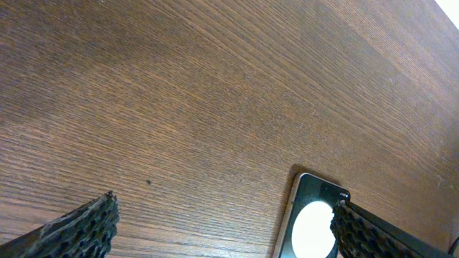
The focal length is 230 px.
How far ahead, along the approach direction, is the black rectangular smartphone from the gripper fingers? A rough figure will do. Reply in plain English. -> Along where the gripper points, the separation between its tips and the black rectangular smartphone is 4 inches.
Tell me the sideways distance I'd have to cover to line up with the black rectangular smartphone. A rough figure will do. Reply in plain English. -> Lining my fingers up with the black rectangular smartphone takes a sideways move of 3 inches right.
